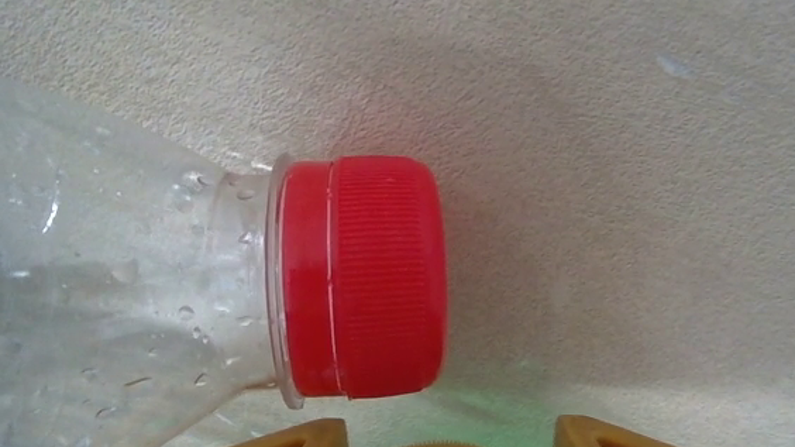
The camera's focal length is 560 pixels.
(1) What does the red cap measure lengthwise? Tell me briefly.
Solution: I'd say 3.2 cm.
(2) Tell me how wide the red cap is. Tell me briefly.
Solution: Probably around 2.0 cm.
